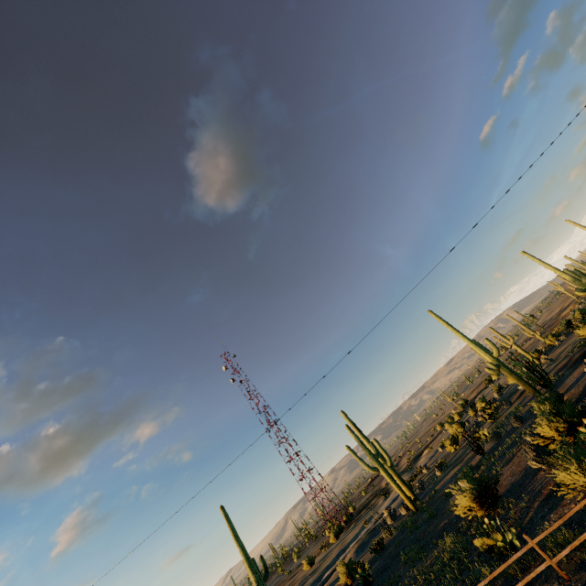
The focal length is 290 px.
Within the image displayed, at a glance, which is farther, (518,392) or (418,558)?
(518,392)

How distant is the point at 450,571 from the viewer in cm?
1164

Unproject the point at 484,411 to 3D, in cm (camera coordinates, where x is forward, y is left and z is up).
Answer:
(4075, -2668, -1649)

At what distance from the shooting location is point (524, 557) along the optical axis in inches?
334

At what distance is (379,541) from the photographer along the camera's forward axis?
887 inches

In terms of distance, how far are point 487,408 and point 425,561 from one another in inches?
1167

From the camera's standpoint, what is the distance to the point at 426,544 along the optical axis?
53.0ft

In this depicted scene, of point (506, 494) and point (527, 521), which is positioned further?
point (506, 494)

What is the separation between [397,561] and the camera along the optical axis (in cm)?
1756

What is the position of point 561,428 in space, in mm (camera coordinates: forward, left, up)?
(12086, -11085, -5609)

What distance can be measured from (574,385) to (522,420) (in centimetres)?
424

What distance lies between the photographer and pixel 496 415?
101 feet

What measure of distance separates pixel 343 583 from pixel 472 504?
16084 mm

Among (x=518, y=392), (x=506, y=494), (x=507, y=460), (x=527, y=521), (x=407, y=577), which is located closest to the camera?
(x=527, y=521)

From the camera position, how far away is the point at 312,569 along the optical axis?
166 ft

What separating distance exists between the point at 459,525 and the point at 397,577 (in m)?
4.44

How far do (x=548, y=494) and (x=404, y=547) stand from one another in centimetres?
1234

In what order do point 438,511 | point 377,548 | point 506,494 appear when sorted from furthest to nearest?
point 377,548
point 438,511
point 506,494

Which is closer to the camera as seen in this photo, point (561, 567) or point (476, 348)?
point (561, 567)

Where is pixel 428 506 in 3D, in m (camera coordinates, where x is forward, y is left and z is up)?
(22.23, -10.25, -16.22)

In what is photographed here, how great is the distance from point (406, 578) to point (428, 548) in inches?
74.8

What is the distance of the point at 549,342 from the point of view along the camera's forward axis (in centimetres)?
4481

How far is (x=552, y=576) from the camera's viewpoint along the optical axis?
24.0 feet
